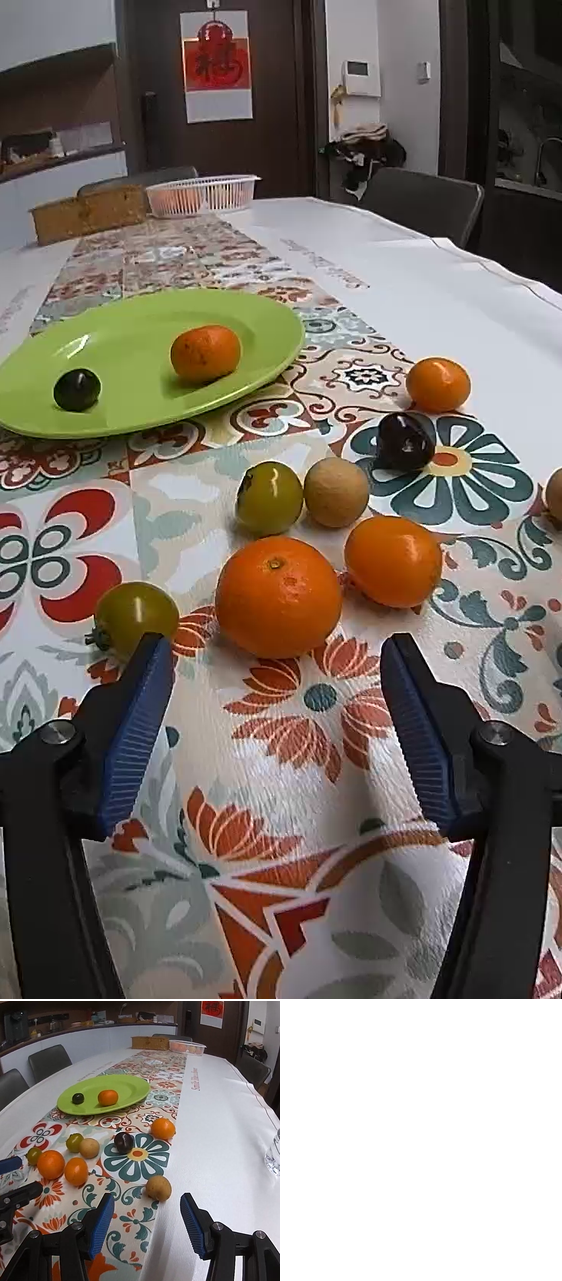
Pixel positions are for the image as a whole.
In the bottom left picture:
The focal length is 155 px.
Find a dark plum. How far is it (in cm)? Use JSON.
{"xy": [123, 1143], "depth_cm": 20.0}
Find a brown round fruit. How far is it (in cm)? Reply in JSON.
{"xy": [158, 1188], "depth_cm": 15.2}
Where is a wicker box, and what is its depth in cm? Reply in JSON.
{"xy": [150, 1042], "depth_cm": 85.4}
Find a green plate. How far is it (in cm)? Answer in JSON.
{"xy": [125, 1084], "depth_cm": 36.7}
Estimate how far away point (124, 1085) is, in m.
0.37
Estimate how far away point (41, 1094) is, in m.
0.40
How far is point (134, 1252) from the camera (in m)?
0.12
